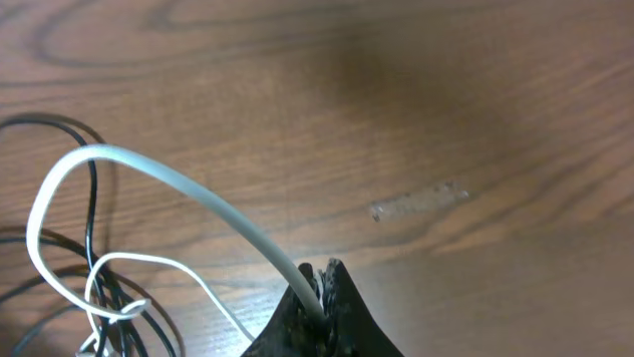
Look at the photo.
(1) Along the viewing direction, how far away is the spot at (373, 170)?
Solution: approx. 272 millimeters
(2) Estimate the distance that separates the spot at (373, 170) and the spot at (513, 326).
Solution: approx. 171 millimeters
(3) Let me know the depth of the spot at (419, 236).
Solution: approx. 270 millimeters
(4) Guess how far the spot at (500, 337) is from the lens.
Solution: approx. 266 millimeters
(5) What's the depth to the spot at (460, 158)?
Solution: approx. 272 millimeters
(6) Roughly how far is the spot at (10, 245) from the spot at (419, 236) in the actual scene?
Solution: approx. 346 millimeters
